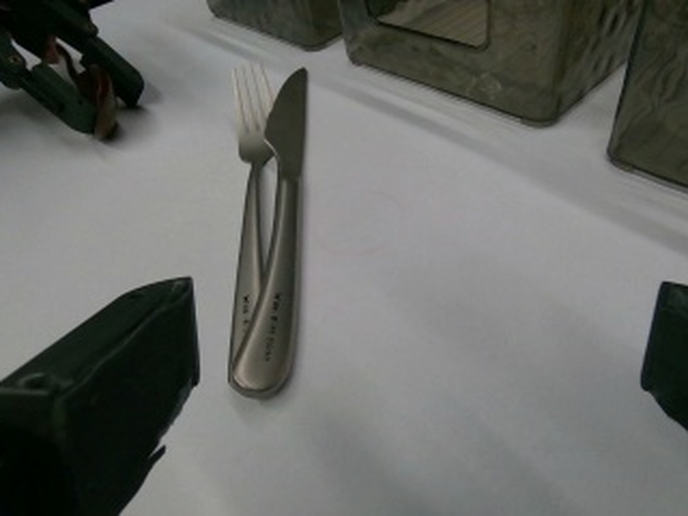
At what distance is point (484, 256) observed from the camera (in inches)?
6.88

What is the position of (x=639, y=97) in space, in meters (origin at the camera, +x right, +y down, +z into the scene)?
(0.113, -0.061, 0.171)

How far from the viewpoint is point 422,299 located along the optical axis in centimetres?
16.8

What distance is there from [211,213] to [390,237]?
89 mm

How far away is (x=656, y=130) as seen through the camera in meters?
0.173

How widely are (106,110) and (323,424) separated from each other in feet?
0.809

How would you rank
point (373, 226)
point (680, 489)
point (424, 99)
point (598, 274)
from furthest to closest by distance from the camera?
1. point (424, 99)
2. point (373, 226)
3. point (598, 274)
4. point (680, 489)

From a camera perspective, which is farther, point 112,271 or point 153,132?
point 153,132

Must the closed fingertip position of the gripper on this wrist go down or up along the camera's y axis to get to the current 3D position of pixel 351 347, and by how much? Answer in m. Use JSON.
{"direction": "down", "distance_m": 0.022}

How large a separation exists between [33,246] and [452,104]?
0.737ft

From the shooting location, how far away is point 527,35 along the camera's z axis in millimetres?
199

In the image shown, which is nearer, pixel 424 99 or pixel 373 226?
pixel 373 226

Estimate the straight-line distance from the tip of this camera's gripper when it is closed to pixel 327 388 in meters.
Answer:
0.057

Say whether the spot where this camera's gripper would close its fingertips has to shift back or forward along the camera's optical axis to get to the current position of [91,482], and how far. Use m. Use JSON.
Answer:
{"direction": "back", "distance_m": 0.050}

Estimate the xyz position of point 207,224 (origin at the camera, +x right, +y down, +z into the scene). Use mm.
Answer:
(-63, -15, 221)

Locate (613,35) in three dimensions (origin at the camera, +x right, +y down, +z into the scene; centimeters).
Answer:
(13.0, -10.7, 21.7)

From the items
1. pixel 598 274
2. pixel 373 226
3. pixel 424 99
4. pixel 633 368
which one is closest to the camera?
pixel 633 368

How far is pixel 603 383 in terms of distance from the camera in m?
0.134

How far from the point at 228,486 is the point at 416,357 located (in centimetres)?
6.9

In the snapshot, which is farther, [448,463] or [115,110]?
[115,110]

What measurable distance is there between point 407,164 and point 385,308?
83 millimetres

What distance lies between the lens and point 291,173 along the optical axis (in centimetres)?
22.8

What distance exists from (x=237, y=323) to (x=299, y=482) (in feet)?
0.205

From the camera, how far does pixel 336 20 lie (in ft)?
1.038

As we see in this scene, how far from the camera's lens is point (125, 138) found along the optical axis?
292 mm

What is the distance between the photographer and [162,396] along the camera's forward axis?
3.00 inches

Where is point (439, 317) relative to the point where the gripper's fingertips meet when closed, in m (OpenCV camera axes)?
(0.018, 0.012, 0.050)
